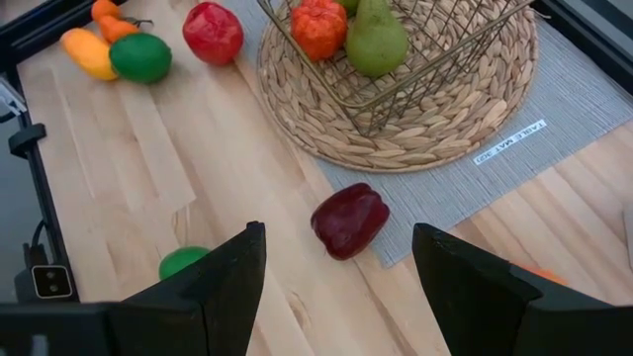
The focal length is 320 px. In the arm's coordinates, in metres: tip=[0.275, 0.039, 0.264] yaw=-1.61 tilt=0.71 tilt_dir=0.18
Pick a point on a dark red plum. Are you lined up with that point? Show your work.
Dark red plum: at (348, 220)
Going straight down, the gripper lands at: (367, 273)
Gap right in the image ≈ -0.015 m
Gap up in the image ≈ 0.050 m
Image right, in the arm's axes = (cos(yaw), sin(yaw)) = (cos(-1.61), sin(-1.61)) = (-0.039, -0.999)
Image up, in the arm's axes = (-sin(yaw), cos(yaw)) = (0.999, -0.039)
Move = gap right · image right + gap up · image up = -0.015 · (-0.039, -0.999) + 0.050 · (0.999, -0.039) = (0.051, 0.013) m
Target = tip + move = (0.275, 0.039) + (0.051, 0.013) = (0.326, 0.052) m
Length of the move = √(0.051² + 0.013²) = 0.053 m
Lined up (within 0.02 m)? 0.053 ≥ 0.02, so no
